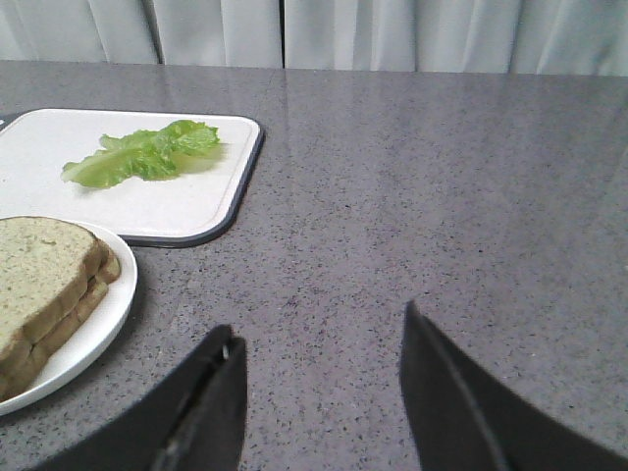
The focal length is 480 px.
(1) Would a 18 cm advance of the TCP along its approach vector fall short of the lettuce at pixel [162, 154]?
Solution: yes
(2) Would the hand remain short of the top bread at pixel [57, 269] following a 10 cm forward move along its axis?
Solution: yes
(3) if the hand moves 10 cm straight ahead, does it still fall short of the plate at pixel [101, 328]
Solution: yes
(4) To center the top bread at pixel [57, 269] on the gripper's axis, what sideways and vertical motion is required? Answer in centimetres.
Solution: left 18.0, down 7.7
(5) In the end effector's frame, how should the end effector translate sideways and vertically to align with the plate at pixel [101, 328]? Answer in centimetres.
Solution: left 14.9, down 11.4
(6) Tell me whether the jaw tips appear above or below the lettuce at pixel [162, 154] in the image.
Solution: below
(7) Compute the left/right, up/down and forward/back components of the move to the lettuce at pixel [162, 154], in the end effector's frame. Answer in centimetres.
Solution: left 15.5, down 3.4, forward 38.0
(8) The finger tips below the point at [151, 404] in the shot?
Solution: no
